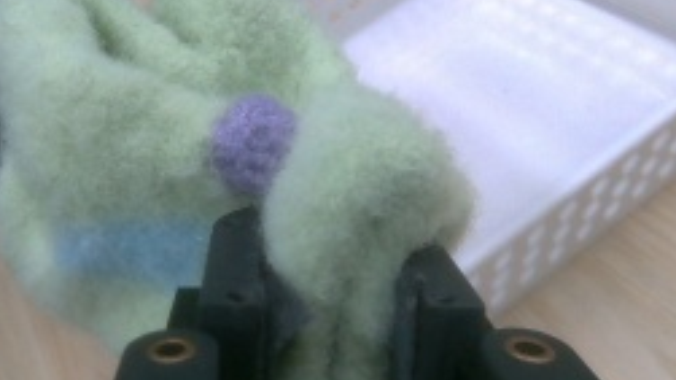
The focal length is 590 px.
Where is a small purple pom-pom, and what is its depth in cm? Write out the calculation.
Location: (254, 128)
Edges: (227, 183), (274, 98)
Size in pixels = √((274 − 227)² + (183 − 98)²) = 97 px
Actual size ≈ 1.4 cm
Depth = focal length × actual size / size in pixels = 590 × 1.4 / 97 = 8.5 cm
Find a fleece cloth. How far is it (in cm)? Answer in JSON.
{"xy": [184, 109], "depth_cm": 8.4}
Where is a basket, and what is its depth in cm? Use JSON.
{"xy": [588, 33], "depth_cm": 31.2}
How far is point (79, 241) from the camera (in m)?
0.10
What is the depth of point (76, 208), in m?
0.09
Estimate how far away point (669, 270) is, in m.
0.23
